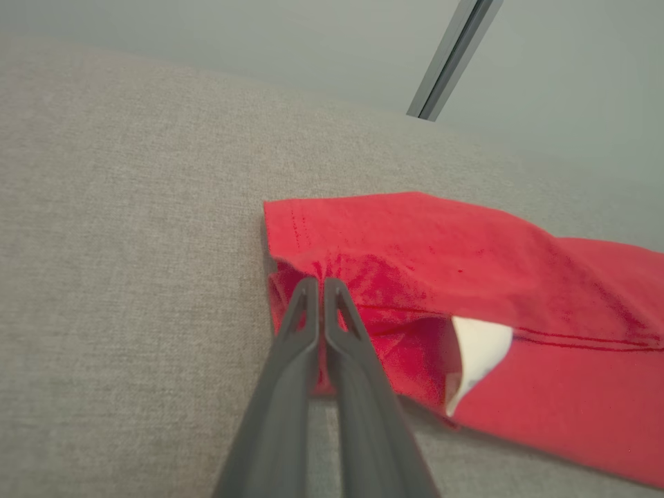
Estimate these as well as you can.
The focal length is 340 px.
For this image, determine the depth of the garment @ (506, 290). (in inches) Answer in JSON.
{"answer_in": 4.9}
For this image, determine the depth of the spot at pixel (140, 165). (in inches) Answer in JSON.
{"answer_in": 6.7}
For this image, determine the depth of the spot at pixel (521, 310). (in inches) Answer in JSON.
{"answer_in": 4.9}
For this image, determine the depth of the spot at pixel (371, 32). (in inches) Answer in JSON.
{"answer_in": 21.6}
